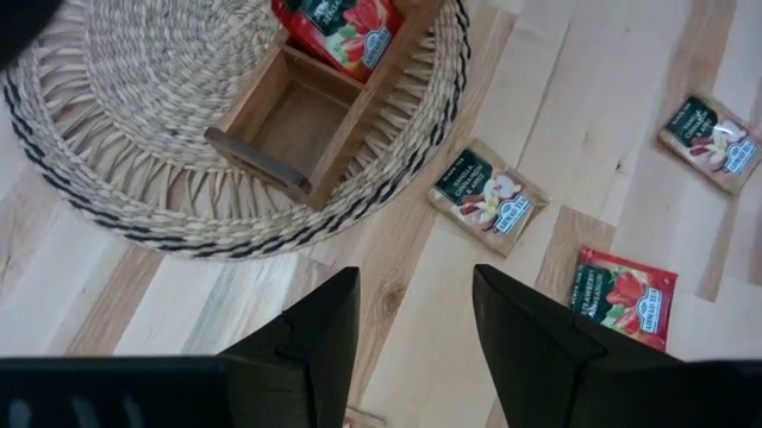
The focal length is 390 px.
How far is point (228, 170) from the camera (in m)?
0.293
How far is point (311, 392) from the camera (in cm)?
6.1
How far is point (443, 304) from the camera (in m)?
0.284
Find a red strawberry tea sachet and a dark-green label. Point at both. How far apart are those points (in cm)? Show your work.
Red strawberry tea sachet: at (623, 290), depth ≈ 28.6 cm
Dark-green label: at (467, 176), depth ≈ 29.8 cm
Offset in the image plane ≈ 14.4 cm
Depth offset = 29.8 - 28.6 = 1.2 cm
Distance = sqrt(offset in the image plane^2 + depth offset^2) = sqrt(14.4^2 + 1.2^2) = 14.4 cm
